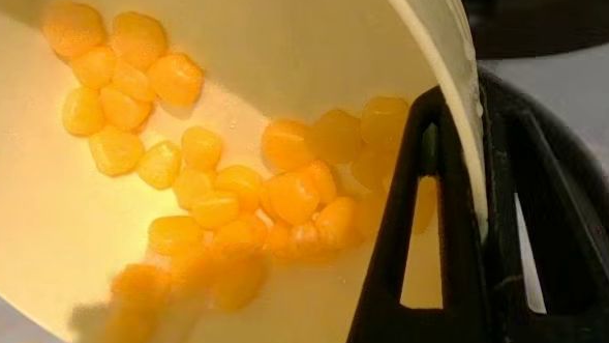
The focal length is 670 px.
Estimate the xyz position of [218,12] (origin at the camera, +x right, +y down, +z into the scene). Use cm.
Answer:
(-2.2, -4.1, 17.5)

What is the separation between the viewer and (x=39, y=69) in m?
0.18

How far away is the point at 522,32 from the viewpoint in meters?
0.21

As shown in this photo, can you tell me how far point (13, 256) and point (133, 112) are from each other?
0.150 feet

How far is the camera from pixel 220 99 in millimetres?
188

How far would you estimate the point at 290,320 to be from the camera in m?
0.18

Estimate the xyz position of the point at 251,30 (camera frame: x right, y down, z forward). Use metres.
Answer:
(-0.013, -0.036, 0.175)

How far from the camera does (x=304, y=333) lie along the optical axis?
0.17 metres

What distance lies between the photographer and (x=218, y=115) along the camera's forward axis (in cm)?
18.9

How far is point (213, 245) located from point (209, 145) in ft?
0.09

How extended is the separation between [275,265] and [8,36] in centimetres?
8.7

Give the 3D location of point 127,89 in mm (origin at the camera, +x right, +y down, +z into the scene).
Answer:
(-46, -22, 183)

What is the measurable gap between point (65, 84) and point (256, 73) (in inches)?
1.95

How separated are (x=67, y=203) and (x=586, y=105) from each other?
315 mm

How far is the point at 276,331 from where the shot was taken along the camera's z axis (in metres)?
0.18

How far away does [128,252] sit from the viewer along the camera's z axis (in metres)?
0.19

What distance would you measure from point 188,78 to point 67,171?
0.04 meters

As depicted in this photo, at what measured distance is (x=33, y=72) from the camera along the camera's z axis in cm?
17.8
